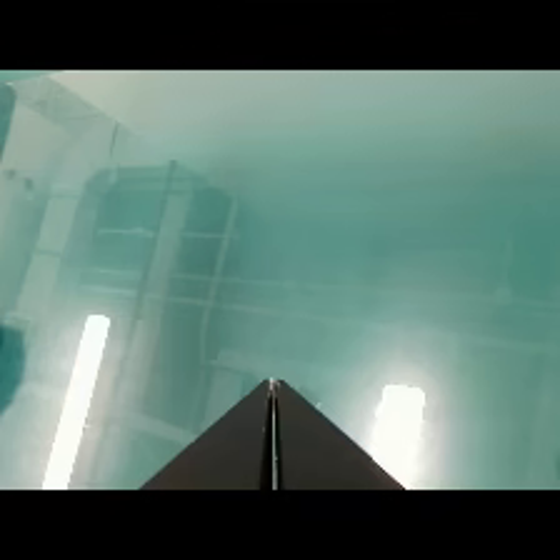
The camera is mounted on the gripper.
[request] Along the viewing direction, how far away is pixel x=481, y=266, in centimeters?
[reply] 40cm
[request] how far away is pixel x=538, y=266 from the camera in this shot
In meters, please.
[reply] 0.38m
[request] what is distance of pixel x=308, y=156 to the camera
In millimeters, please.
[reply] 495mm
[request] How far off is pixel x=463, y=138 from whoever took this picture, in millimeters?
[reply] 425mm
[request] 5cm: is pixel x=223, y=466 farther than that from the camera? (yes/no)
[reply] yes
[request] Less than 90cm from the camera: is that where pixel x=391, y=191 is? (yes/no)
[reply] yes
